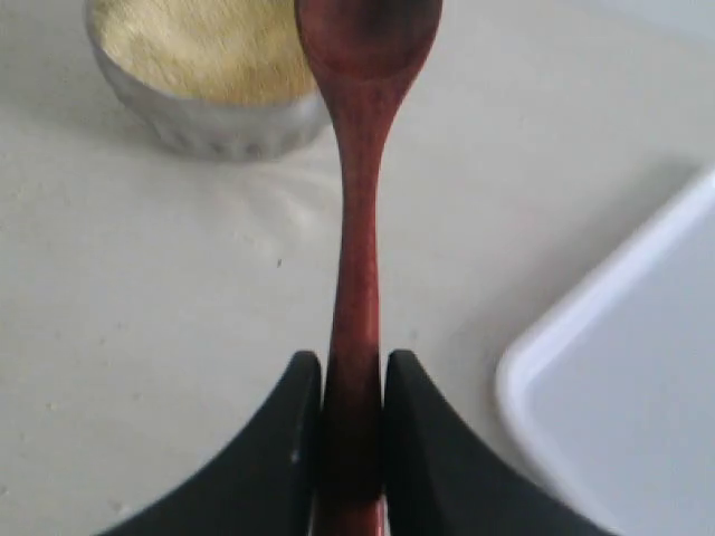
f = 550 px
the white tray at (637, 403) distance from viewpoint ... 27 cm.
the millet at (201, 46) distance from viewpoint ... 30 cm.
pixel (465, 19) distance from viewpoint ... 45 cm.
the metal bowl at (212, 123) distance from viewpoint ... 25 cm.
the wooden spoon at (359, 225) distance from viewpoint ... 11 cm.
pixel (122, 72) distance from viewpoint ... 25 cm.
